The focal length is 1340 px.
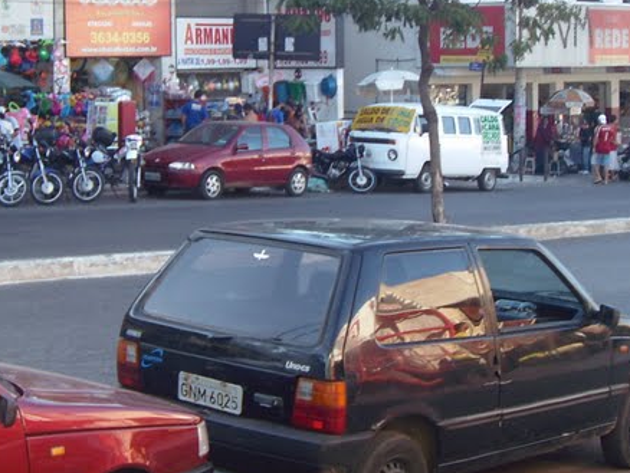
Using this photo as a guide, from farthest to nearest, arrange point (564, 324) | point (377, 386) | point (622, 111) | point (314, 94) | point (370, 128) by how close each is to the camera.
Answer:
1. point (622, 111)
2. point (314, 94)
3. point (370, 128)
4. point (564, 324)
5. point (377, 386)

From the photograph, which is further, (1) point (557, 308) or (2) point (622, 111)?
(2) point (622, 111)

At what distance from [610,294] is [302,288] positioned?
31.7 feet

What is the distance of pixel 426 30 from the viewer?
19.2 meters

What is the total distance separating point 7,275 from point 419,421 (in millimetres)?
8569

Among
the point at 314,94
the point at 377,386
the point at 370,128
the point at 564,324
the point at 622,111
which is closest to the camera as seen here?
the point at 377,386

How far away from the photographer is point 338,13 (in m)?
19.9

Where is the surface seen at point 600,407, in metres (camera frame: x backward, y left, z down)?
(-8.10, -1.69, 1.01)

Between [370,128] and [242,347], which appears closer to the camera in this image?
[242,347]

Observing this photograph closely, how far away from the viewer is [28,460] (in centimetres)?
513

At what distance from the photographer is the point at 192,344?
269 inches

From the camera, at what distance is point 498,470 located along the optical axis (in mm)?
8550

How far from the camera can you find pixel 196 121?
31887mm

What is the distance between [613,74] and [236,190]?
75.6 feet

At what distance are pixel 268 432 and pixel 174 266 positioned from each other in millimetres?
1184

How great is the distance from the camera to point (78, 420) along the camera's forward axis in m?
5.35

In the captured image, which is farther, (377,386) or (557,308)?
(557,308)

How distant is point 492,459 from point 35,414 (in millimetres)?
3010

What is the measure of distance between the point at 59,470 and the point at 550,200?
24.7m

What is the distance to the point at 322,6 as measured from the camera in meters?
19.3

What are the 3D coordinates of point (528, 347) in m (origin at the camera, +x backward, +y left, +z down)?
(-7.45, -1.17, 0.60)

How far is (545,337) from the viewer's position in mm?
7596

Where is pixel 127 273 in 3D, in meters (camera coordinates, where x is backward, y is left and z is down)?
(-15.36, 2.14, 0.42)
